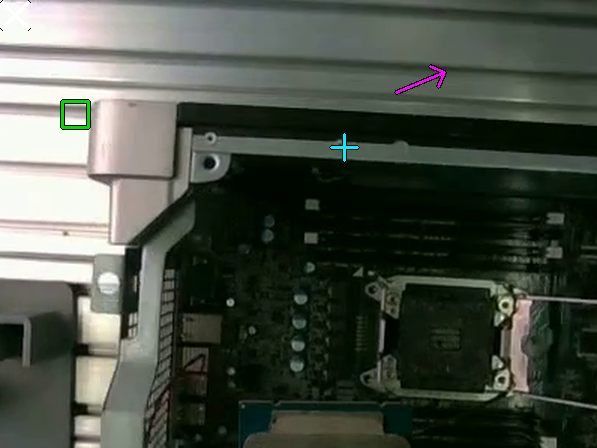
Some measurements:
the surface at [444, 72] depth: 40.6 centimeters.
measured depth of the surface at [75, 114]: 40.2 centimeters.
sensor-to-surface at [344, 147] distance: 22.9 centimeters.
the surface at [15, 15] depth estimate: 40.7 centimeters.
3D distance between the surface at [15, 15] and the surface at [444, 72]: 29.5 centimeters.
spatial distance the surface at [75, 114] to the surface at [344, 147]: 24.6 centimeters.
